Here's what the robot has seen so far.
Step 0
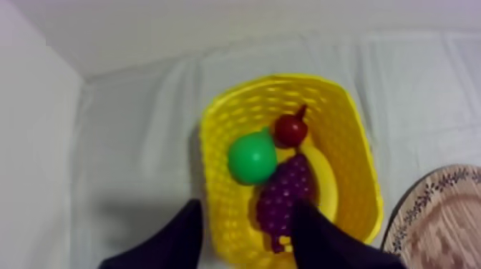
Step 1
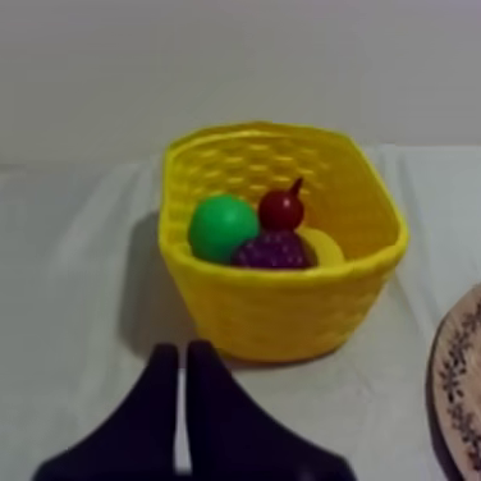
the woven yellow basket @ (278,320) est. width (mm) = 175
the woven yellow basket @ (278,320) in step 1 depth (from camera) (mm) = 335
